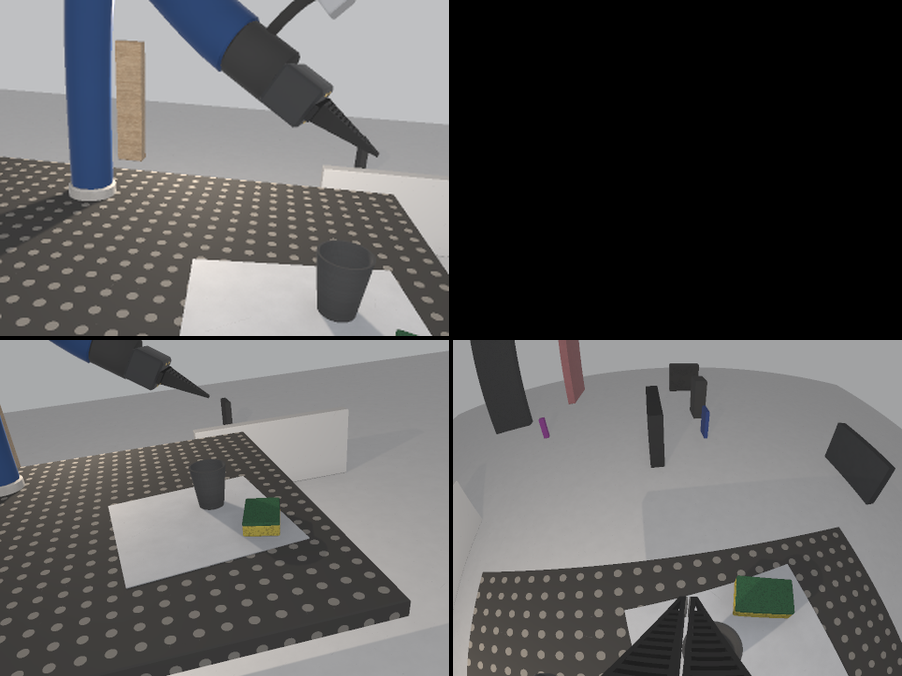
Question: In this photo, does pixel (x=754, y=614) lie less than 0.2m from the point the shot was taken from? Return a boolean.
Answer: false

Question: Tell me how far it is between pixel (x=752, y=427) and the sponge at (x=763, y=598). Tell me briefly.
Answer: It comes to 2.05m.

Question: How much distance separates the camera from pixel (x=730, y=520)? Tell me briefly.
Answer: Roughly 1.25m.

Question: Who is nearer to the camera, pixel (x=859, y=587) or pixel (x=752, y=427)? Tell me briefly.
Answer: Pixel (x=859, y=587), by the look of it.

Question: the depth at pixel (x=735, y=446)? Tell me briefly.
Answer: Depth: 1.79m.

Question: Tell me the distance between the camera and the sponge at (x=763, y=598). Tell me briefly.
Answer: It's about 0.32m away.

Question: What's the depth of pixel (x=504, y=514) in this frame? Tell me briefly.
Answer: Depth: 1.29m.

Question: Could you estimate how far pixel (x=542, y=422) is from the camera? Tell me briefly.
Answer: 1.85m from the camera.

